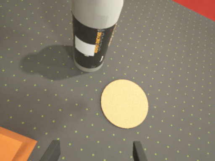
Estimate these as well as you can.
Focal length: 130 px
Input: Estimate the sideways and vertical offset of the bottle from the gripper's line of sight. Answer in a sentence.
Output: To center the bottle on the tool axis, the gripper moves 0.7 cm left and 11.9 cm up.
Input: How far forward of the tool tip is the bottle, along the tool axis? Answer in a sentence.
Output: Looking down the gripper's axis, the fingertips are behind the bottle by 5.6 cm.
Input: How far must the jaws travel forward to reach the level of the coaster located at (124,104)? Answer in a sentence.
Output: Measured along the approach axis, the fingertips are short of the coaster by 12.1 cm.
Input: Compared with the jaws, is the coaster on the left or the right? Answer in a sentence.
Output: With respect to the fingers, the coaster is located on the right.
